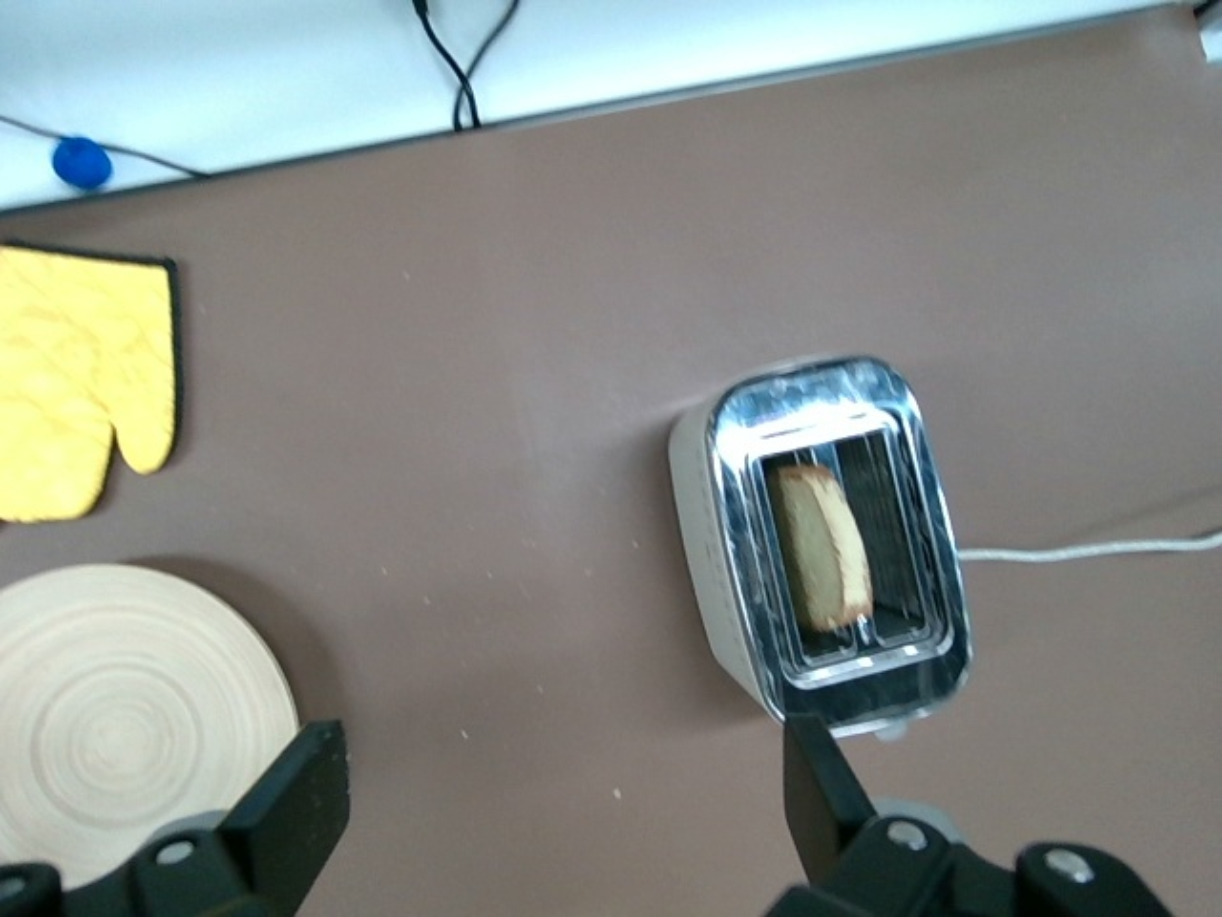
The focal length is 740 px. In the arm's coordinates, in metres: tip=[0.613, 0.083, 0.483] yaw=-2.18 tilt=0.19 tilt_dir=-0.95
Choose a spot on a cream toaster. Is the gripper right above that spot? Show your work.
Cream toaster: pixel (711, 554)
Where the gripper would land: (564, 561)
Gap right in the image ≈ 0.104 m
Gap up in the image ≈ 0.013 m
Image right, in the arm's axes = (cos(yaw), sin(yaw)) = (cos(-2.18), sin(-2.18)) = (-0.572, -0.820)
Image up, in the arm's axes = (-sin(yaw), cos(yaw)) = (0.820, -0.572)
Move = gap right × image right + gap up × image up = 0.104 × (-0.572, -0.820) + 0.013 × (0.820, -0.572) = (-0.049, -0.093) m
New position = tip + move = (0.613, 0.083) + (-0.049, -0.093) = (0.564, -0.010) m
Length of the move = √((-0.049)² + (-0.093)²) = 0.105 m
Lined up (within 0.02 m)? 0.105 ≥ 0.02, so no
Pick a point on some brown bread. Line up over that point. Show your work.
Brown bread: pixel (825, 547)
Where the gripper would land: (564, 561)
Gap right in the image ≈ 0.161 m
Gap up in the image ≈ 0.022 m
Image right, in the arm's axes = (cos(yaw), sin(yaw)) = (cos(-2.18), sin(-2.18)) = (-0.572, -0.820)
Image up, in the arm's axes = (-sin(yaw), cos(yaw)) = (0.820, -0.572)
Move = gap right × image right + gap up × image up = 0.161 × (-0.572, -0.820) + 0.022 × (0.820, -0.572) = (-0.074, -0.145) m
New position = tip + move = (0.613, 0.083) + (-0.074, -0.145) = (0.539, -0.062) m
Length of the move = √((-0.074)² + (-0.145)²) = 0.163 m
Already lined up (within 0.02 m)? 0.163 ≥ 0.02, so no
